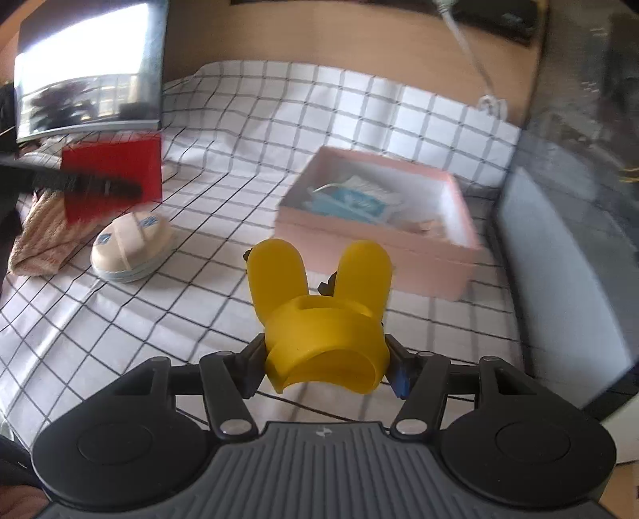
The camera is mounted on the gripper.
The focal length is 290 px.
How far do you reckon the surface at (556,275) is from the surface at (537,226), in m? about 0.074m
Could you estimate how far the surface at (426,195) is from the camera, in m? about 0.418m
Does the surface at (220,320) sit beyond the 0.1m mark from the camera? yes
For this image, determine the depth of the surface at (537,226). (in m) about 0.257m
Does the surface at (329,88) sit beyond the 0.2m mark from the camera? yes
